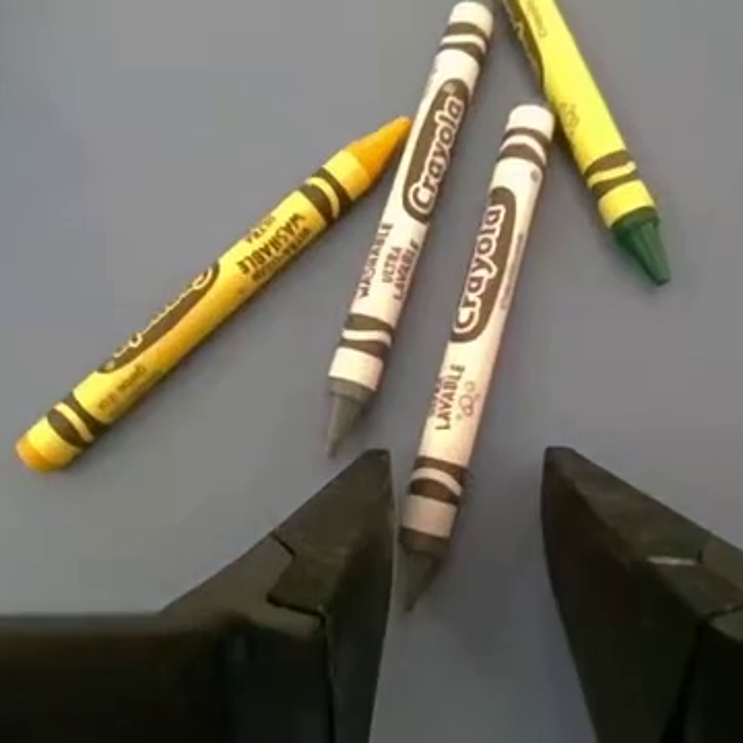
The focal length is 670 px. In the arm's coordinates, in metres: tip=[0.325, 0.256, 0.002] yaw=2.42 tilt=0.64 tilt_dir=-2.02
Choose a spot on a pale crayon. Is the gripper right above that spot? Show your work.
Pale crayon: pixel (467, 310)
Where the gripper would land: (472, 482)
Offset right in the image: about 0.000 m
Offset up in the image: about 0.028 m
Image right, in the arm's axes = (cos(yaw), sin(yaw)) = (cos(2.42), sin(2.42)) = (-0.751, 0.661)
Image up, in the arm's axes = (-sin(yaw), cos(yaw)) = (-0.661, -0.751)
Move = offset right * image right + offset up * image up = 0.000 * (-0.751, 0.661) + 0.028 * (-0.661, -0.751) = (-0.019, -0.021) m
New position = tip + move = (0.325, 0.256) + (-0.019, -0.021) = (0.306, 0.235) m
Distance to move = sqrt((-0.019)^2 + (-0.021)^2) = 0.028 m
Lined up (within 0.02 m)? 0.028 >= 0.02, so no
